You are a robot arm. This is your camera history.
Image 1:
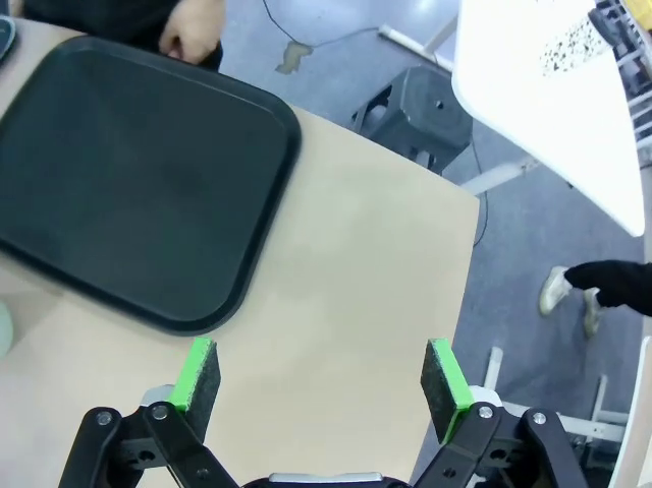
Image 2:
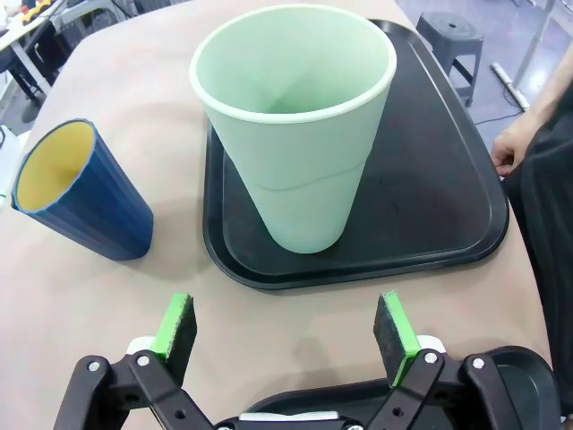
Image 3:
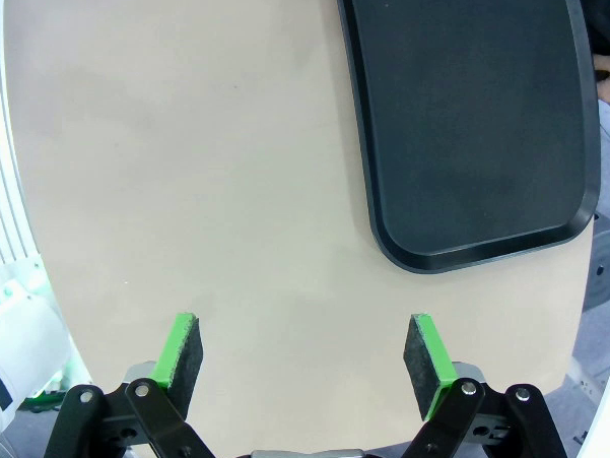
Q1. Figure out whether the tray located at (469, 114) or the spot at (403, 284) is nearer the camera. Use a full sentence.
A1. Of the spot at (403, 284) and the tray located at (469, 114), the shallower in depth is the tray located at (469, 114).

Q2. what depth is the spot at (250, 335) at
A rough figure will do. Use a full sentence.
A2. The camera sees the spot at (250, 335) at a depth of 341 millimetres.

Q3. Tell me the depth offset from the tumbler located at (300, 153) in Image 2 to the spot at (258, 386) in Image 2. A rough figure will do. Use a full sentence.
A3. The offset in depth of the spot at (258, 386) in Image 2 relative to the tumbler located at (300, 153) in Image 2 is 90 millimetres.

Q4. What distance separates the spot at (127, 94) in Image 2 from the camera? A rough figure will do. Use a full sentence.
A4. The spot at (127, 94) in Image 2 appears at a camera distance of 375 millimetres.

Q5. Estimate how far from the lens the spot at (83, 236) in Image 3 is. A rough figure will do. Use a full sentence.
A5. Looking through the camera, the spot at (83, 236) in Image 3 is about 305 millimetres away.

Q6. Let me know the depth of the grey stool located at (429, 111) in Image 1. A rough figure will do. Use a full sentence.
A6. The z-distance from the camera to the grey stool located at (429, 111) in Image 1 is 1067 millimetres.

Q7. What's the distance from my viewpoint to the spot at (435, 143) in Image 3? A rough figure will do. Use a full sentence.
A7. The photo places the spot at (435, 143) in Image 3 at a depth of 297 millimetres.

